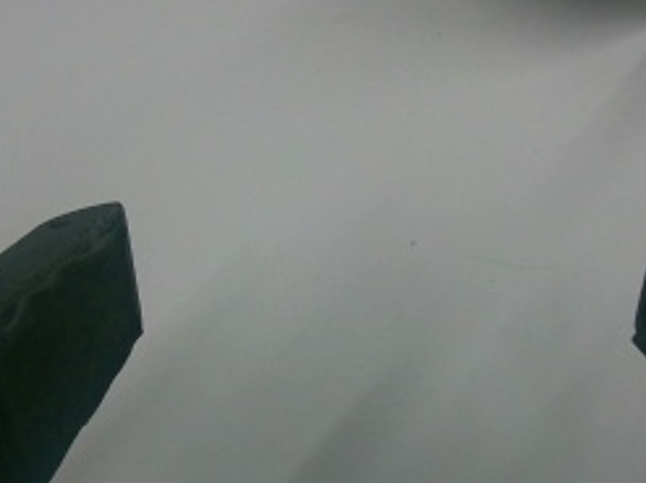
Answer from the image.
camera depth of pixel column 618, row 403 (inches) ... 5.1
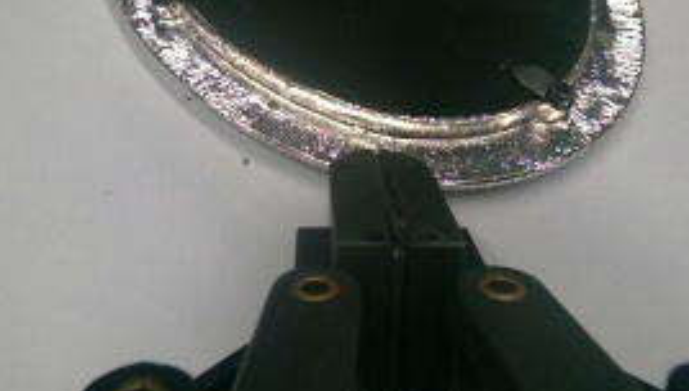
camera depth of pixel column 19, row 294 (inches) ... 4.2
